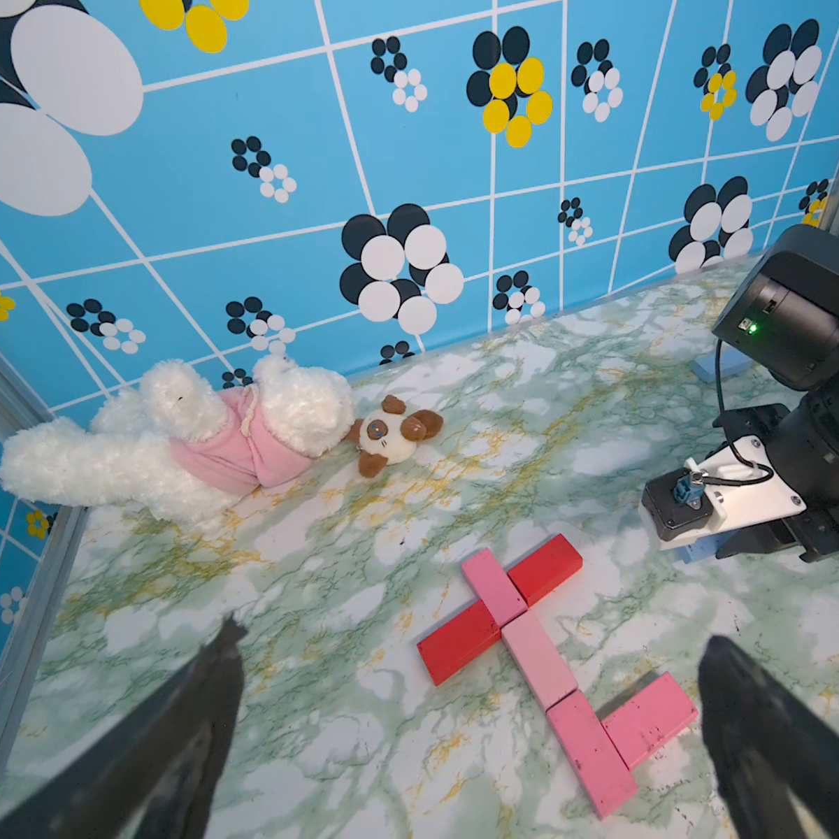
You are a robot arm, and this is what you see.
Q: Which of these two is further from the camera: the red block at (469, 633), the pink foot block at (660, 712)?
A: red block
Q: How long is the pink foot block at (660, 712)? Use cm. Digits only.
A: 6.0
